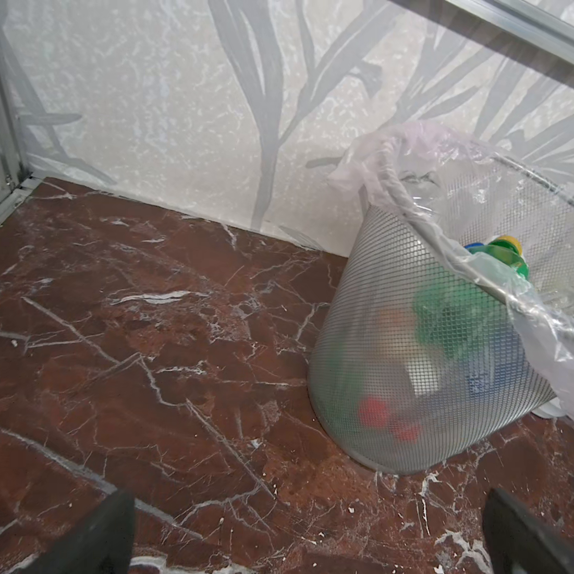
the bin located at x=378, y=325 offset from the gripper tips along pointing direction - 219 mm.
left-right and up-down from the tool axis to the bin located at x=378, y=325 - Right: 68 mm / down: 66 mm.
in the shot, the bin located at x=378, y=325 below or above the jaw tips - Above.
